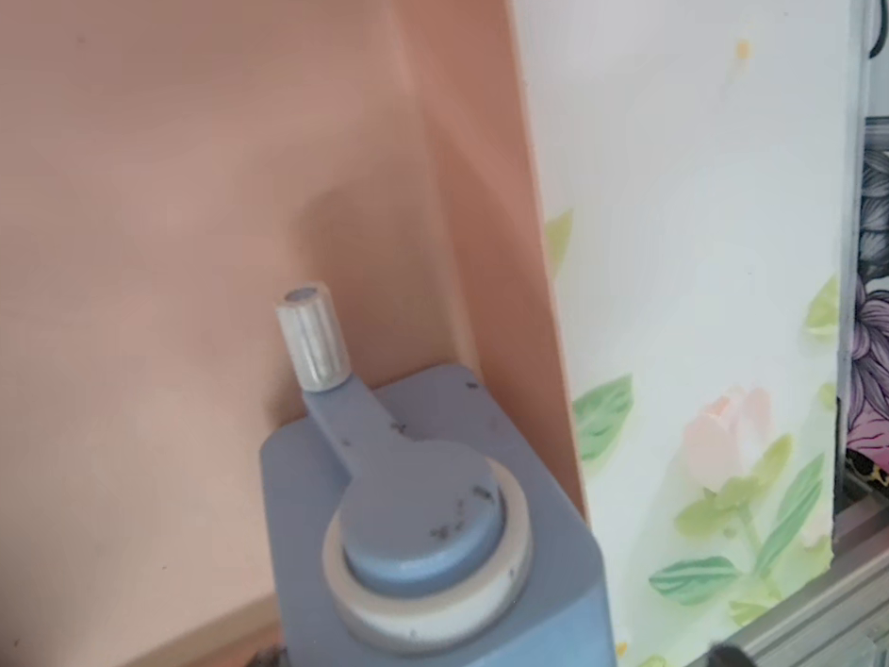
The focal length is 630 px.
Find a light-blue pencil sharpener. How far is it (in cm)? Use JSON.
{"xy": [441, 588], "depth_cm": 10.0}
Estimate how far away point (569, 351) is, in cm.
18.3
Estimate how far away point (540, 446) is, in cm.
15.3
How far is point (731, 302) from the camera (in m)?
0.201
